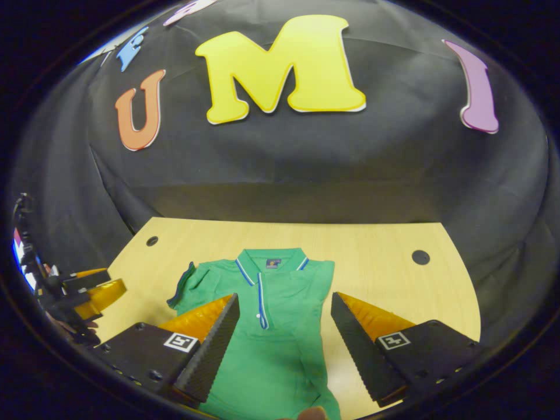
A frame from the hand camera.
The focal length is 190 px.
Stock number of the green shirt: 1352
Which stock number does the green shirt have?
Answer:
The green shirt's stock number is 1352.
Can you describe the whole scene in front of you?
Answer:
I'm looking through a wide, rounded view at a pale wooden table with a green polo-style shirt laid on it. My two black and orange gripper fingers reach in from the bottom, and another black and orange gripper is at the left. Behind the table hangs a black cloth with large letters on it, including a yellow M and an orange U.
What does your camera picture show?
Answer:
A green collared shirt lies on a light wooden table between two gripper fingers, with big colourful letters on a black cloth behind it.
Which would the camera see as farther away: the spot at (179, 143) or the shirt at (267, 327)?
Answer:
spot at (179, 143)
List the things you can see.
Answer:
Green shirt, wooden table, colourful letters, black cloth, grippers
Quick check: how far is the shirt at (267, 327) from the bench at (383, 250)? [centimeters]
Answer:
34.8
